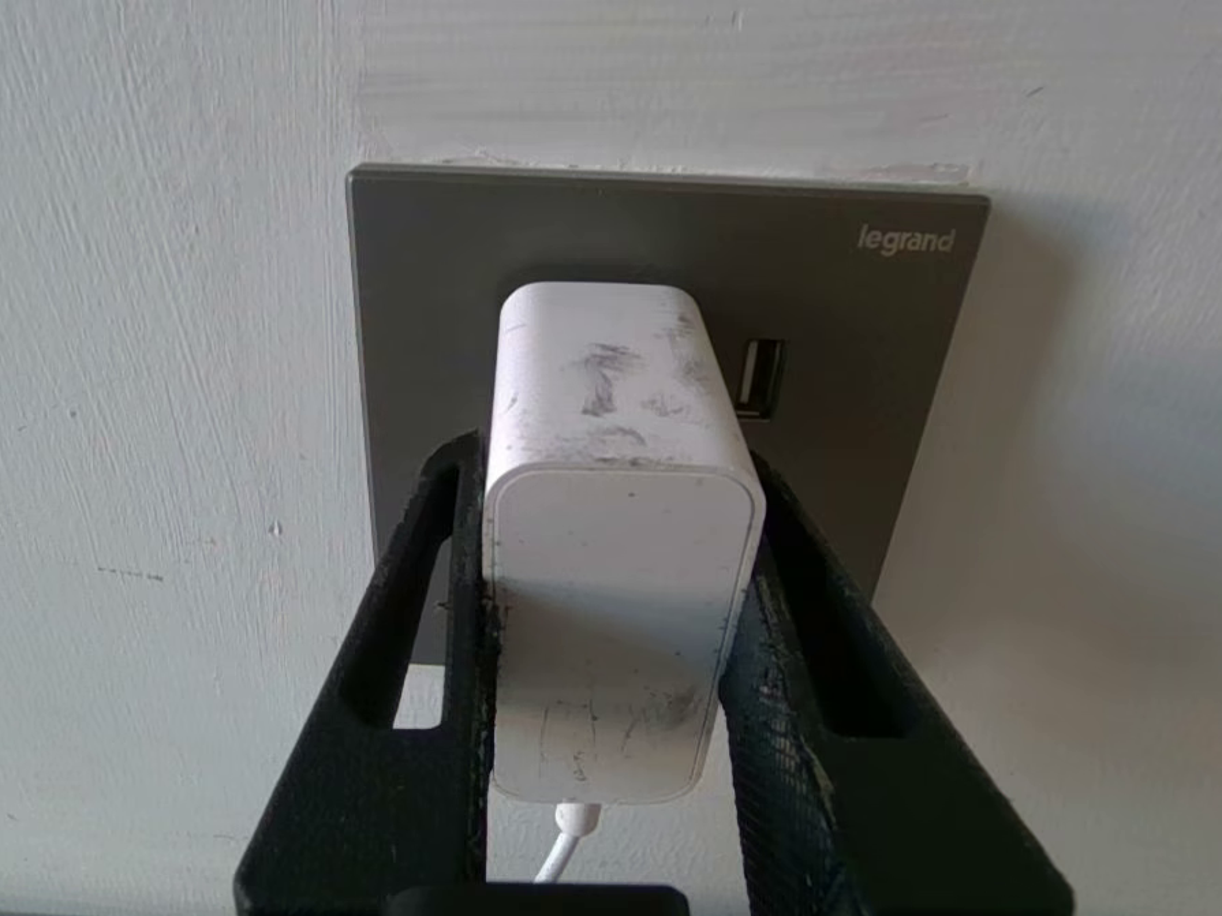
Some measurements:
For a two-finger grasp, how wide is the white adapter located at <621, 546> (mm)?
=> 29 mm
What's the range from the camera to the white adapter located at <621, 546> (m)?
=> 0.096 m
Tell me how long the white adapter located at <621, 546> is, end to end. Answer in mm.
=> 71 mm
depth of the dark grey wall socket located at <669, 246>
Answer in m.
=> 0.129 m
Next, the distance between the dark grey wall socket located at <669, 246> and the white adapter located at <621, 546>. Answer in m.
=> 0.055 m
